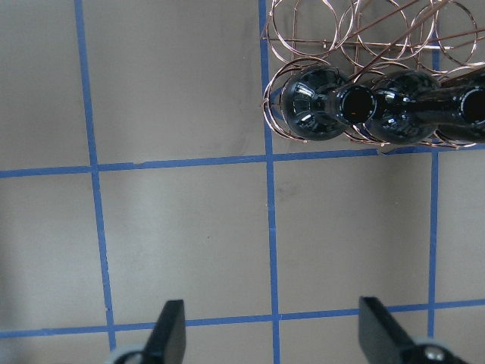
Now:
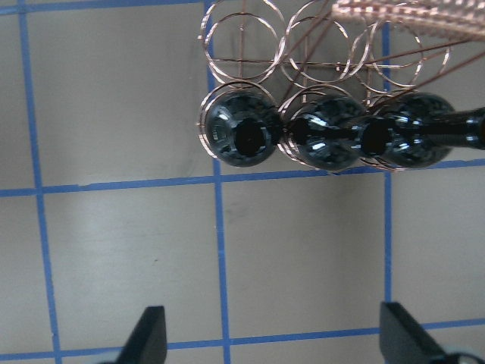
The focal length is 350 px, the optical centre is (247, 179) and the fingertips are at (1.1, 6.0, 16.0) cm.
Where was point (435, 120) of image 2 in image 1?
out of view
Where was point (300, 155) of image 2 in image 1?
[372, 130]
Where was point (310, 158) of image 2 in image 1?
[382, 132]
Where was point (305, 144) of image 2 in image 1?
[381, 118]
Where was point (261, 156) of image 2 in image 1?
[337, 130]
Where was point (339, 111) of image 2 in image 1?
[417, 84]
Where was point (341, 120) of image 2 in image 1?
[419, 93]
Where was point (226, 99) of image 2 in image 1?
[302, 75]
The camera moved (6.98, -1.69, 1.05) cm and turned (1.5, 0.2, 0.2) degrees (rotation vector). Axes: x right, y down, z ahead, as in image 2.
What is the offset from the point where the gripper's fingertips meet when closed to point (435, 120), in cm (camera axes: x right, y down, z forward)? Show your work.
In image 1: out of view, so can't triangulate
Estimated depth ≈ 28.9 cm
Right of the camera = (x − centre x) × depth / focal length = (435 − 247) × 28.9 / 350 = 15.5 cm
Down from the camera = (y − centre y) × depth / focal length = (120 − 179) × 28.9 / 350 = -4.9 cm
Offset = (right, down, depth) − fingertips = (15.5, -4.9, 28.9) − (1.1, 6.0, 16.0) = (14.4, -10.9, 12.9) cm
Would closing now pinch that exact spot? no
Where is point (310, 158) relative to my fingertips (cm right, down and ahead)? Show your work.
In image 1: (382, 132)
Lens distortion: small
Corrected for the turn = (382, 132) rotated by (-1.5, -0.2, -0.2) degrees = (380, 141)
Disparity in x = 380 − 310 = 70 px
Pixels from centre = 380 − 247 = 133 px
Depth = (focal length × move right − pixels from centre × move ahead) / disparity = (350 × 6.98 − 133 × 1.05) / 70 = (2443 − 139.65) / 70 = 2303.35 / 70 = 32.9 cm
Right of the camera = (x − centre x) × depth / focal length = (310 − 247) × 32.9 / 350 = 5.9 cm
Down from the camera = (y − centre y) × depth / focal length = (158 − 179) × 32.9 / 350 = -2.0 cm
Offset = (right, down, depth) − fingertips = (5.9, -2.0, 32.9) − (1.1, 6.0, 16.0) = (4.8, -8.0, 16.9) cm
Would closing now pinch that exact spot? no
